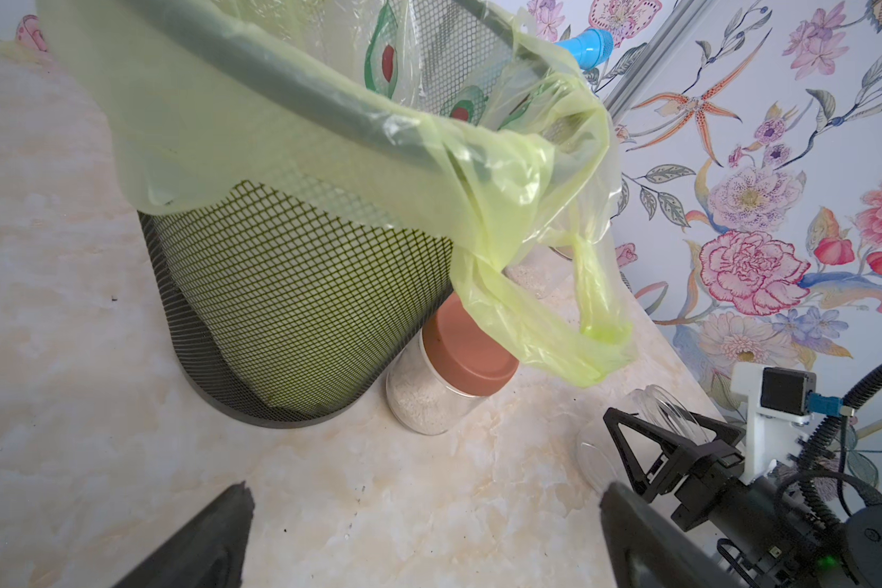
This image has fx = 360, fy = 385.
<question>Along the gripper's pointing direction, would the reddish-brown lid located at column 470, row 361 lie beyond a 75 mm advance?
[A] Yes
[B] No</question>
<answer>A</answer>
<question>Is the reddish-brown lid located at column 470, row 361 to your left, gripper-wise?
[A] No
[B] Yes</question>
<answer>A</answer>
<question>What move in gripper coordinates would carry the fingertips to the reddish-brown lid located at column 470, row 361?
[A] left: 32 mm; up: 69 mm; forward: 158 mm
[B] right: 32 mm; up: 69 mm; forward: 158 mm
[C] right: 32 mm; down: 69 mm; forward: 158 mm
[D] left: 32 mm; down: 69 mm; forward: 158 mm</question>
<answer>C</answer>
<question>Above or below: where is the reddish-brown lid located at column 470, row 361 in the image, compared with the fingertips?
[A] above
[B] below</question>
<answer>A</answer>
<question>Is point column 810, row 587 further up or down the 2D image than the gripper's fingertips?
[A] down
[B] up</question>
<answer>A</answer>
